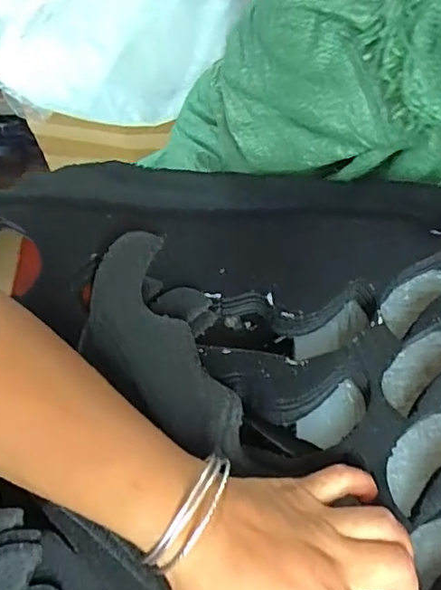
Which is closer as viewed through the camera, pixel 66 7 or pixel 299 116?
pixel 299 116

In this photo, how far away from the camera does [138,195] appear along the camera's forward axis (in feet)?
1.508

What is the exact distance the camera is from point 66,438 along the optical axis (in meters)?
0.283

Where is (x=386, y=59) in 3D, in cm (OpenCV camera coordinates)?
(11.3, -16.1, 37.4)

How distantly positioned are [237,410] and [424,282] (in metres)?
0.178

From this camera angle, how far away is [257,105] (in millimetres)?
496

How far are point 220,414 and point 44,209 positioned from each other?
0.218 meters

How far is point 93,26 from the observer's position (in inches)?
38.07

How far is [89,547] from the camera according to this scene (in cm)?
33.1

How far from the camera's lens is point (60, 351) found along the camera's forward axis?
0.327m

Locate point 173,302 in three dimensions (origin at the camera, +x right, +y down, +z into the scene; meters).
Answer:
(-0.034, 0.006, 0.411)

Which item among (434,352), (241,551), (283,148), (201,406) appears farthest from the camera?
(283,148)

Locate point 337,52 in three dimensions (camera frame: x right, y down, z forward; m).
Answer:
(0.089, -0.183, 0.417)

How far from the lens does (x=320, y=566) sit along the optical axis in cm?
28.1

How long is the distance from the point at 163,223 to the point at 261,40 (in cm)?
16.2

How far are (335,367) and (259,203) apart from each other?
0.150 metres

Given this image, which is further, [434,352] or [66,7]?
[66,7]

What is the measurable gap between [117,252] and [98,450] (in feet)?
0.520

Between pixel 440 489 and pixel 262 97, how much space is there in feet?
1.091

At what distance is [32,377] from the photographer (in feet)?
1.007

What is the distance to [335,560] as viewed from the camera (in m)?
0.286

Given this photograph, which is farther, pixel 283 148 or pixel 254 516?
pixel 283 148

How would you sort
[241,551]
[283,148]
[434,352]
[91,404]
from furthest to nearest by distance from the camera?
[283,148] > [434,352] > [91,404] > [241,551]
